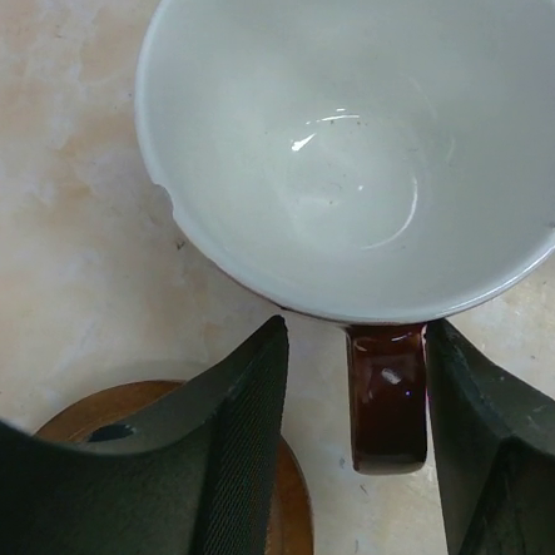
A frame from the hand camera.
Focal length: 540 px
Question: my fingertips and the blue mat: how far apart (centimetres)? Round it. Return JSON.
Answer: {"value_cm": null}

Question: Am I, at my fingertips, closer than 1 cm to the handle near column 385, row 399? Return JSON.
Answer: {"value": false}

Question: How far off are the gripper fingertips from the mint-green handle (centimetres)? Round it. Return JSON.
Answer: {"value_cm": null}

